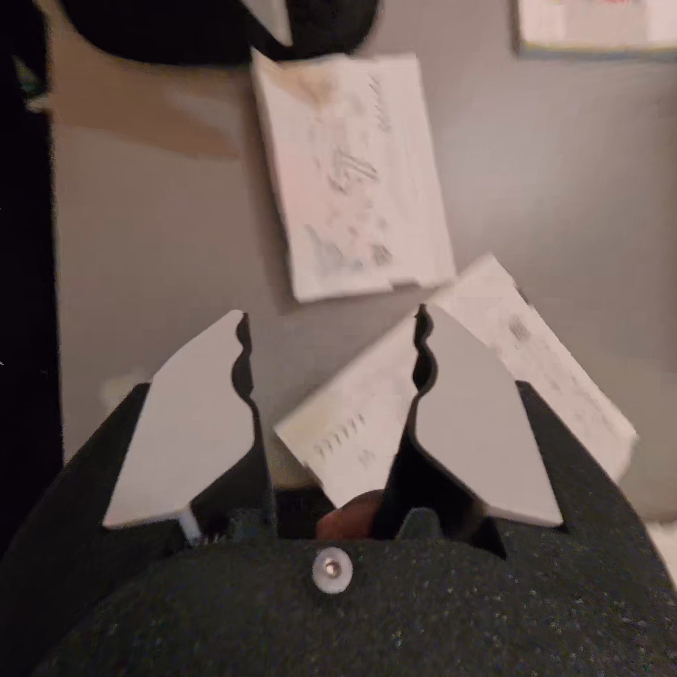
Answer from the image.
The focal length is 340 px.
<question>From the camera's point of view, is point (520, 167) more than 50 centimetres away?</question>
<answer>Nope</answer>
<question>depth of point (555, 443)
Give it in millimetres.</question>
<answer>73 millimetres from the camera.</answer>
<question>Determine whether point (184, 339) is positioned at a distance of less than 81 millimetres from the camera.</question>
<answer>Nope</answer>
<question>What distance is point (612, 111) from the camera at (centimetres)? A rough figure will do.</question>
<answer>That's 22 centimetres.</answer>
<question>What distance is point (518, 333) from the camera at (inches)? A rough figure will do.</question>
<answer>I'd say 8 inches.</answer>
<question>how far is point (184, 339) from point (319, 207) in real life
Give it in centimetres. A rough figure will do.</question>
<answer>Estimated: 11 centimetres.</answer>
